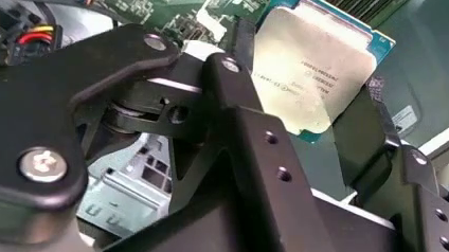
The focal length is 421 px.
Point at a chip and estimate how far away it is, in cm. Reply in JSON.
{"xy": [318, 63], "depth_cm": 14.4}
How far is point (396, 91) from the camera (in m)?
0.27
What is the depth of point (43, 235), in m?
0.06
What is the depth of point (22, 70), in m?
0.08
